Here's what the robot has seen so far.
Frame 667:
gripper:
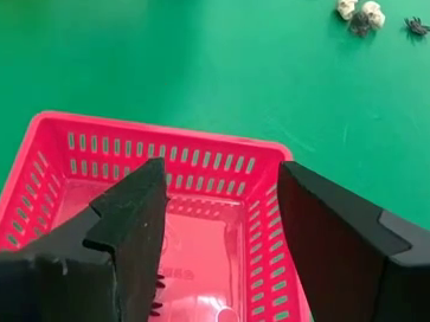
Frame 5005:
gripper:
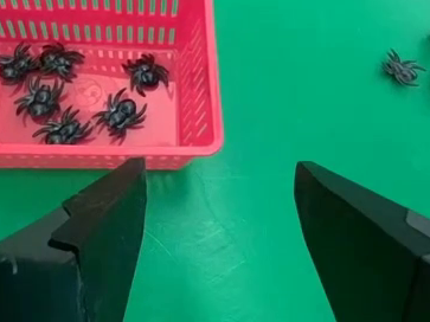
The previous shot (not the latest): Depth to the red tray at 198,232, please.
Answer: 24.8 cm.
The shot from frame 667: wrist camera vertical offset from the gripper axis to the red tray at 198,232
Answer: 10.5 cm down.
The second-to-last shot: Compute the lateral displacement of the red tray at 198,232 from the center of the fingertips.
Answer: 0.5 cm left.
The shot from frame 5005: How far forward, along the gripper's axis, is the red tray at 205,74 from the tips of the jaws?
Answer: 10.4 cm.
